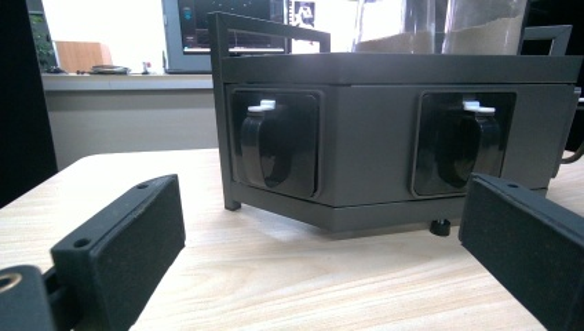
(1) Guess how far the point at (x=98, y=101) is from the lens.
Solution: 1.4 m.
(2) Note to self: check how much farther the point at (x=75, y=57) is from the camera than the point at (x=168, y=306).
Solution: Just about 2.8 m.
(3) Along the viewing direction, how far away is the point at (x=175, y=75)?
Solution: The depth is 1.5 m.
